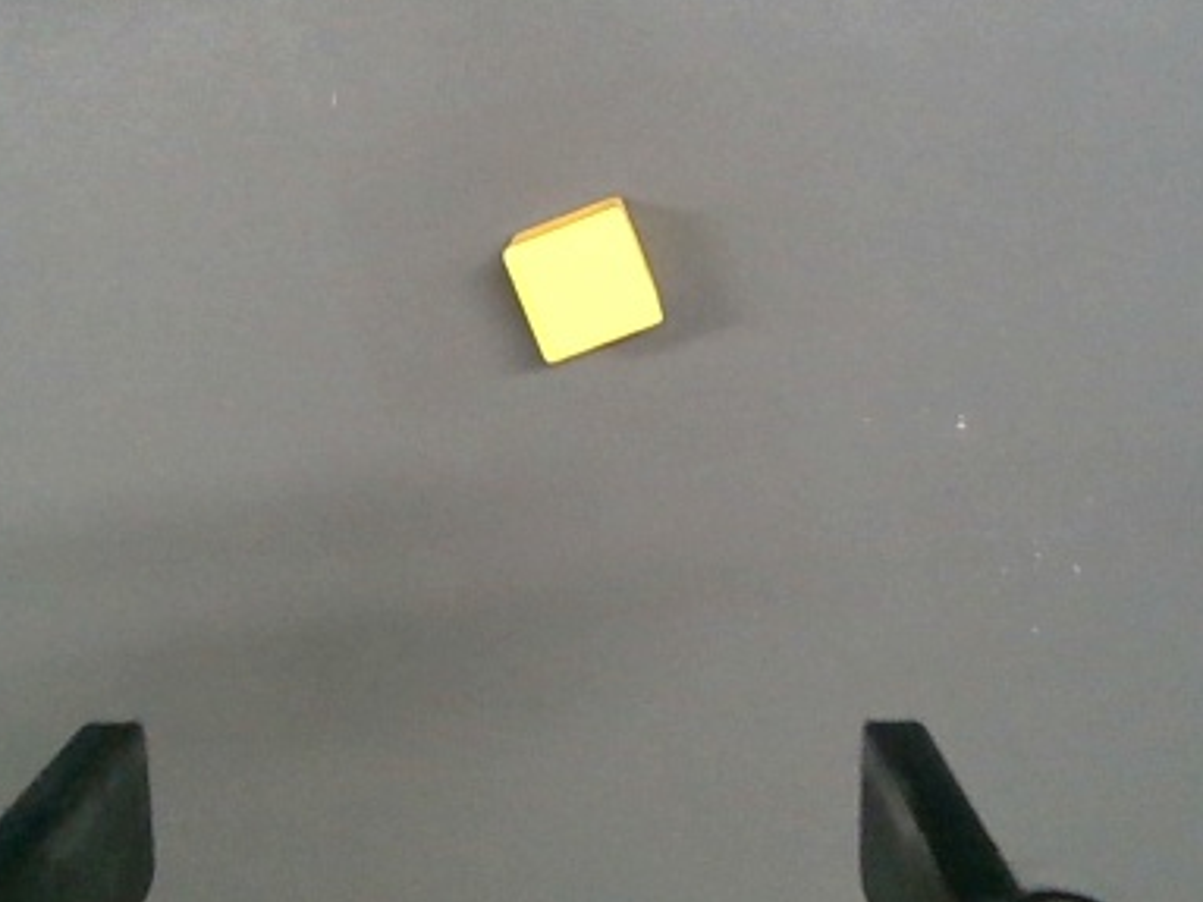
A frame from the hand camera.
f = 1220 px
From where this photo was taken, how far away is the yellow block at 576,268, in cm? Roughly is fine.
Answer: 49 cm
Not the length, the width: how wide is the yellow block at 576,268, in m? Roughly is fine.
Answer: 0.05 m
